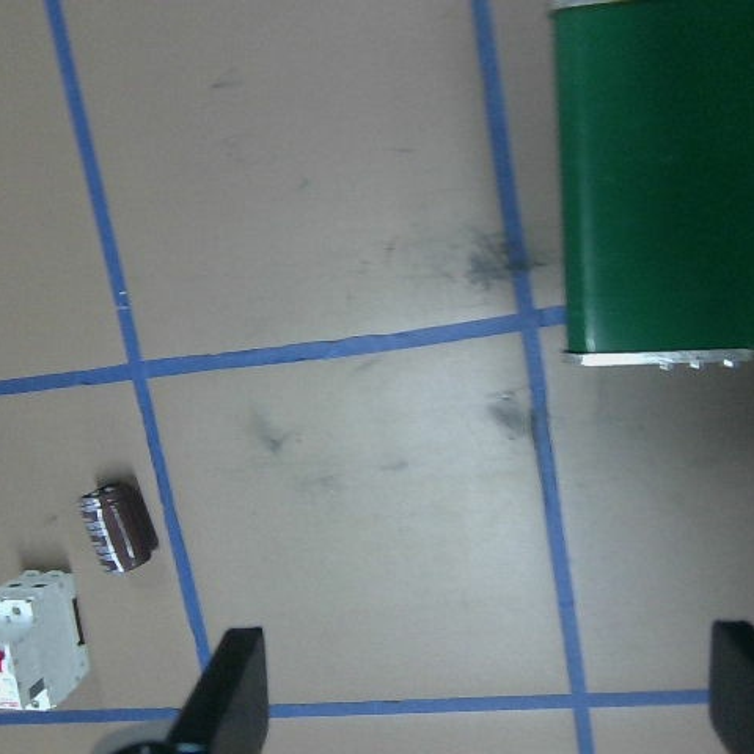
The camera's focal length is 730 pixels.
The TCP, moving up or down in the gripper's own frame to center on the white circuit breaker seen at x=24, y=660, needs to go 140 mm down.
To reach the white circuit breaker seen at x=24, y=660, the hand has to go left.
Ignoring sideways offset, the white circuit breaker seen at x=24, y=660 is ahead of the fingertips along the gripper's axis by 262 mm.
